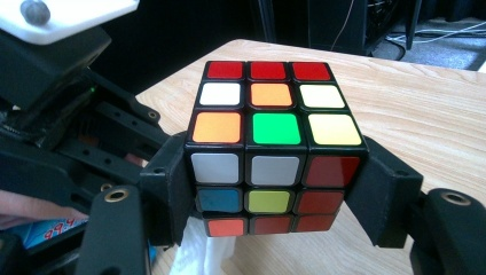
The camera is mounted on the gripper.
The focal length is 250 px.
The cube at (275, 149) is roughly 5 cm across.
